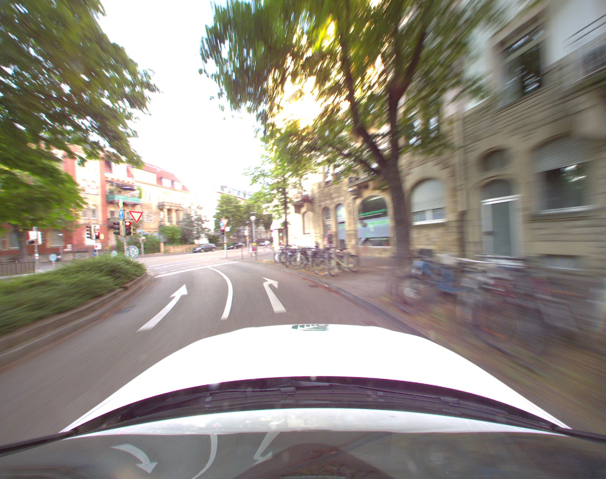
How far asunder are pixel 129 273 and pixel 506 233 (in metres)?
13.4

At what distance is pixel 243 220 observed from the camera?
60.0m

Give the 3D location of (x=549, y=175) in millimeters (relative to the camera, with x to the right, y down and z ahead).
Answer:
(7227, -1850, 6779)

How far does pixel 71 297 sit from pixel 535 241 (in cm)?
1230

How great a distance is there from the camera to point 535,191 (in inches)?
263

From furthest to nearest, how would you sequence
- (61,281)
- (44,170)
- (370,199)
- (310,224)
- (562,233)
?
1. (310,224)
2. (370,199)
3. (44,170)
4. (61,281)
5. (562,233)

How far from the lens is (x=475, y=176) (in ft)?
26.5

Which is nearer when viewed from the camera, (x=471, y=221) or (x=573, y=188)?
(x=573, y=188)

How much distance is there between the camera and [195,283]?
351 inches

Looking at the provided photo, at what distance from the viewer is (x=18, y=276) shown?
24.2 ft

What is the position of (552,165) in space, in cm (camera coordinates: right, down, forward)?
(678, -198, 627)

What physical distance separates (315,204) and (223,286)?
1240 cm

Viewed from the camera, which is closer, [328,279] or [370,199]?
[328,279]

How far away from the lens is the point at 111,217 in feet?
142

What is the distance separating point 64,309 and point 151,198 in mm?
48526

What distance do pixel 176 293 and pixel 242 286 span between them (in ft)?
6.71

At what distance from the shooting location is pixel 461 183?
27.8 ft

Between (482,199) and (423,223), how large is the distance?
8.94ft

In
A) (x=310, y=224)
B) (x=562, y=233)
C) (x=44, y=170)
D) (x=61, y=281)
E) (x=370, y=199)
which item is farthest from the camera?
(x=310, y=224)

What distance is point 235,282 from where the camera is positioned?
8.69 meters

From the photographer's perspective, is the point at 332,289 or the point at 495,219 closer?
the point at 332,289

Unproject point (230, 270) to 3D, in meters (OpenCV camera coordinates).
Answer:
(-4.14, 1.73, 12.19)

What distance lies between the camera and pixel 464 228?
8461 mm
